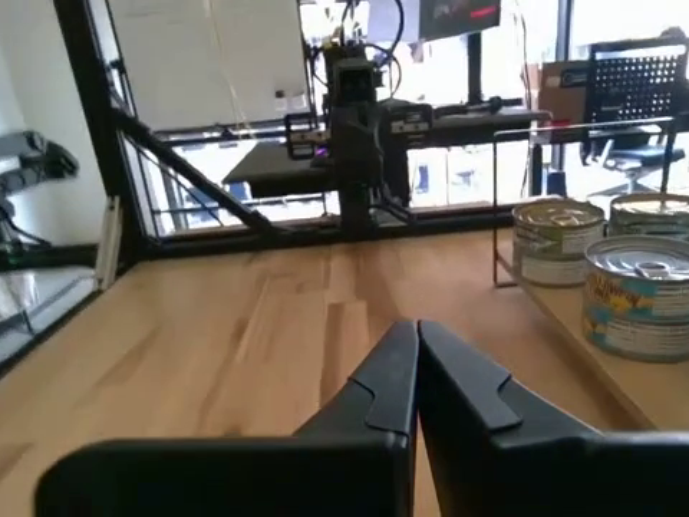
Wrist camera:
Prompt: Give an estimate of the distance between the surface at x=629, y=227 and the surface at x=231, y=299. I need it in mm. Roughly is fine. Just the number.
Response: 453

Prompt: What's the depth to the surface at x=632, y=408 (mm)? Roughly is fine. Just the number.
Response: 280

Prompt: Find the depth of the surface at x=231, y=299. I need it in mm. Roughly is fine. Just the number.
Response: 598

Prompt: Can you tell how far the surface at x=629, y=227 is from the camera (mm)? Roughly is fine. Just the number.
Response: 424

